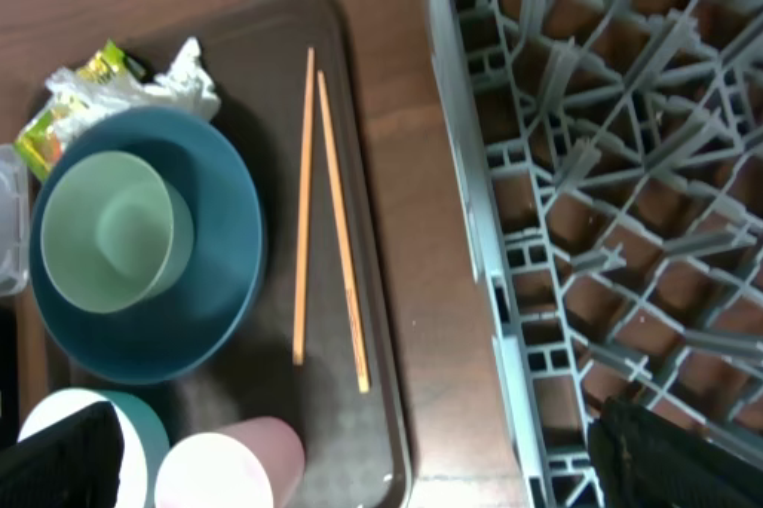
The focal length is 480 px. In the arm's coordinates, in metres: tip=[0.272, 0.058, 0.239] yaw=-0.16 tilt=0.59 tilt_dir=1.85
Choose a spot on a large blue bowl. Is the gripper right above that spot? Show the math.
Large blue bowl: pixel (143, 343)
Where the gripper would land: (448, 351)
Error right in the image ~ -0.237 m
Error up in the image ~ -0.001 m
Image right, in the arm's axes = (cos(yaw), sin(yaw)) = (cos(-0.16), sin(-0.16)) = (0.987, -0.159)
Image up, in the arm's axes = (-sin(yaw), cos(yaw)) = (0.159, 0.987)
Move = error right * image right + error up * image up = -0.237 * (0.987, -0.159) + (-0.001) * (0.159, 0.987) = (-0.234, 0.037) m
Goal = tip + move = (0.272, 0.058) + (-0.234, 0.037) = (0.038, 0.095) m
Distance to move = sqrt((-0.234)**2 + 0.037**2) = 0.237 m
Lined up (within 0.02 m)? 0.237 >= 0.02, so no
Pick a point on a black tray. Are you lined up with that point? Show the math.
Black tray: pixel (250, 385)
Where the gripper would land: (448, 351)
Error right in the image ~ -0.149 m
Error up in the image ~ -0.030 m
Image right, in the arm's axes = (cos(yaw), sin(yaw)) = (cos(-0.16), sin(-0.16)) = (0.987, -0.159)
Image up, in the arm's axes = (-sin(yaw), cos(yaw)) = (0.159, 0.987)
Move = error right * image right + error up * image up = -0.149 * (0.987, -0.159) + (-0.030) * (0.159, 0.987) = (-0.152, -0.006) m
Goal = tip + move = (0.272, 0.058) + (-0.152, -0.006) = (0.120, 0.052) m
Distance to move = sqrt((-0.152)**2 + (-0.006)**2) = 0.152 m
Lined up (within 0.02 m)? 0.152 >= 0.02, so no
